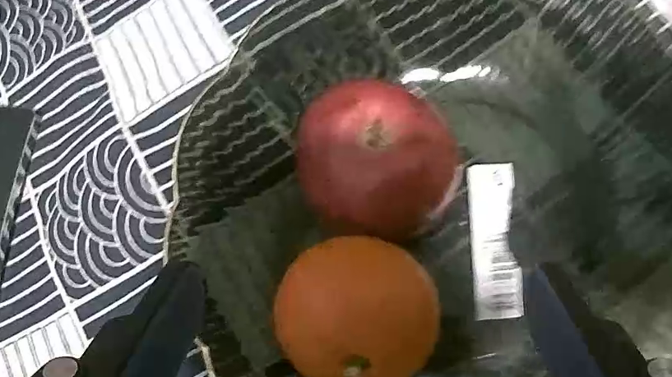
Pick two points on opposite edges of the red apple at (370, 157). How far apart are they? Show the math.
Physical size ≈ 6.7 cm
Endpoints: (295, 144), (459, 173)
Apparent size = √((459 − 295)² + (173 − 144)²) = 167 px
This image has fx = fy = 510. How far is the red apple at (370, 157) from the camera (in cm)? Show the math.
Depth = focal length × physical size ÷ apparent size = 510 × 6.7 ÷ 167 = 20.5 cm
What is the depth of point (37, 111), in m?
0.26
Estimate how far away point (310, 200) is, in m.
0.20
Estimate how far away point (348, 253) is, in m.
0.18
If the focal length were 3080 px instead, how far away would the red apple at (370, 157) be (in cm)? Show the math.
Depth = focal length × physical size ÷ apparent size = 3080 × 6.7 ÷ 167 = 123.6 cm
